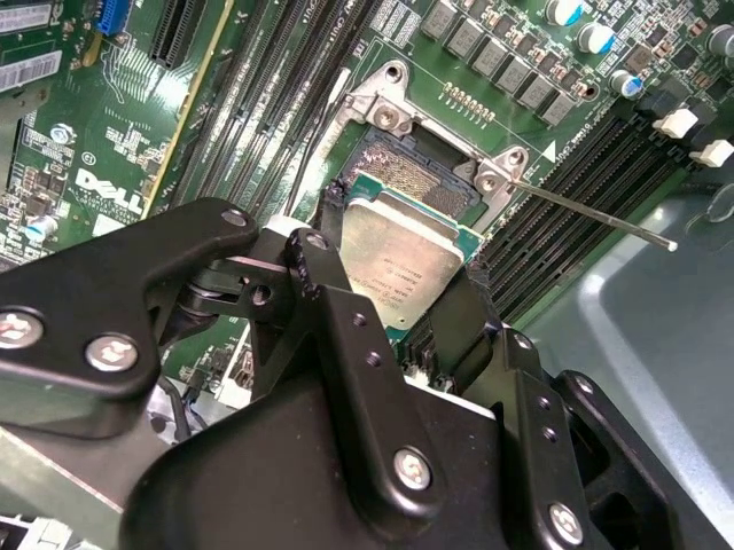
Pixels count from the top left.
<question>Roughly how far is pixel [366, 262] from the thin lever rod at [596, 214] in the actual scene? Reply in plain English.</question>
<answer>The distance from pixel [366, 262] to the thin lever rod at [596, 214] is 7.0 centimetres.</answer>
<question>Measure the straight-line distance from pixel [399, 496] to pixel [435, 496]. Reply in plain English.</question>
<answer>Between pixel [399, 496] and pixel [435, 496], the distance is 0.6 centimetres.</answer>
<question>Looking at this photo, what's the depth of the thin lever rod at [596, 214]? Reply in plain English.</question>
<answer>The estimated depth of the thin lever rod at [596, 214] from the camera is 13.0 centimetres.</answer>
<question>What distance is pixel [204, 188] from the camera at? Reply in plain English.</question>
<answer>In camera coordinates, pixel [204, 188] has a depth of 17.6 centimetres.</answer>
<question>How do pixel [435, 496] and pixel [366, 262] compare, which is closer to the camera? Reply in plain English.</question>
<answer>When pixel [435, 496] and pixel [366, 262] are compared by distance to the camera, the closer is pixel [435, 496].</answer>
<question>the depth at pixel [399, 496]? Reply in plain English.</question>
<answer>The camera sees pixel [399, 496] at a depth of 5.8 centimetres.</answer>
<question>how far away is pixel [685, 147] from the camera in this shot
Reply in plain English.</question>
<answer>The estimated depth of pixel [685, 147] from the camera is 15.4 centimetres.</answer>
